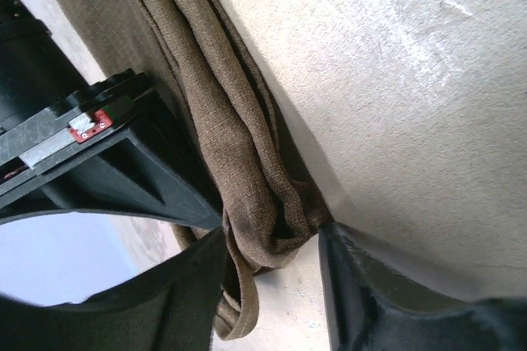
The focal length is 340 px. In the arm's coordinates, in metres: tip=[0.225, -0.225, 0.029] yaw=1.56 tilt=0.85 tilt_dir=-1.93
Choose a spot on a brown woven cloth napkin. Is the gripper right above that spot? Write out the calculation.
Brown woven cloth napkin: at (156, 29)
Spot straight below the gripper: (278, 232)
Gap right in the picture ≈ -0.084 m
Gap up in the picture ≈ 0.073 m
Picture right, in the arm's axes = (cos(yaw), sin(yaw)) = (cos(1.56), sin(1.56)) = (0.011, 1.000)
Picture up, in the arm's axes = (-sin(yaw), cos(yaw)) = (-1.000, 0.011)
Move = gap right × picture right + gap up × picture up = -0.084 × (0.011, 1.000) + 0.073 × (-1.000, 0.011) = (-0.074, -0.083) m
New position = tip + move = (0.225, -0.225) + (-0.074, -0.083) = (0.151, -0.308) m
Length of the move = √((-0.074)² + (-0.083)²) = 0.111 m
Lined up (within 0.02 m)? 0.111 ≥ 0.02, so no
